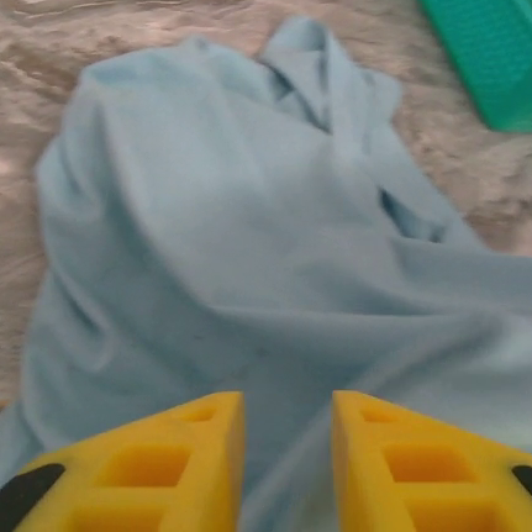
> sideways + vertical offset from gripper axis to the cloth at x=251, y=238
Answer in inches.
0.8 inches to the left, then 2.1 inches down
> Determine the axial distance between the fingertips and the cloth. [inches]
7.5 inches
